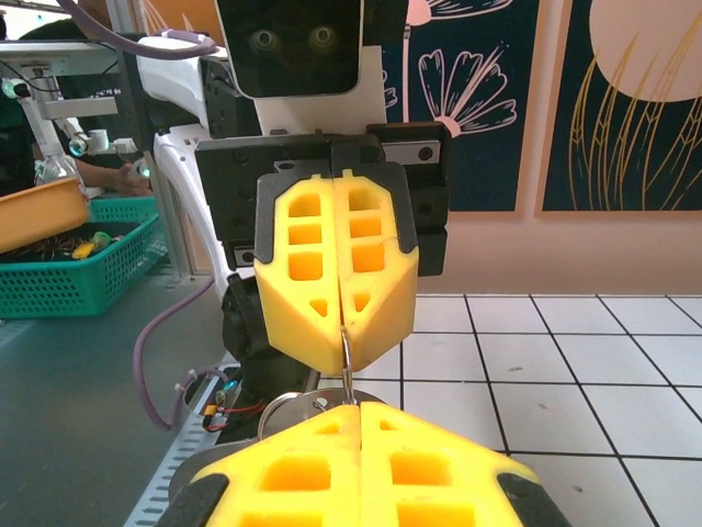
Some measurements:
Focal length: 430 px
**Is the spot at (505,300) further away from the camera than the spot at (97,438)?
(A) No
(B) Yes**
B

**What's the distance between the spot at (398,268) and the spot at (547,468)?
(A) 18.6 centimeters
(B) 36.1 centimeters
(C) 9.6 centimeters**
B

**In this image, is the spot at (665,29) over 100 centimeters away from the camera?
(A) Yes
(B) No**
B

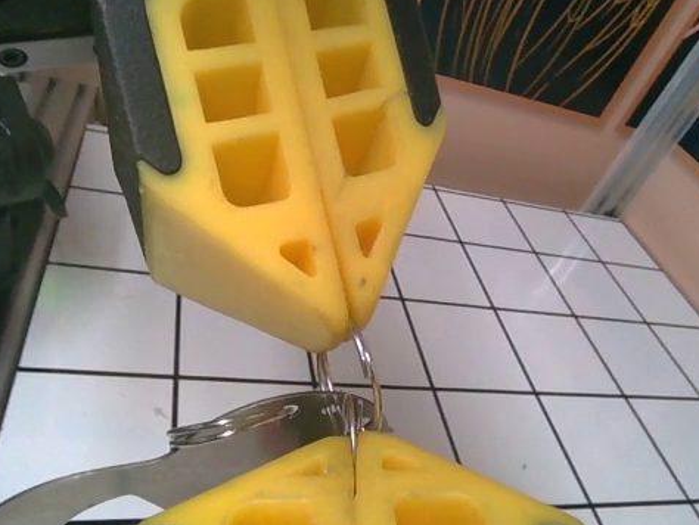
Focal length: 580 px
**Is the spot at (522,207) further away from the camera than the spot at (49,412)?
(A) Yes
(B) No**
A

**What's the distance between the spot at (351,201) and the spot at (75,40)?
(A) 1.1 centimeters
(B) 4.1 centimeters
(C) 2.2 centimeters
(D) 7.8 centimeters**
D

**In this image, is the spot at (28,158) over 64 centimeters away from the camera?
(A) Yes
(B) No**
B

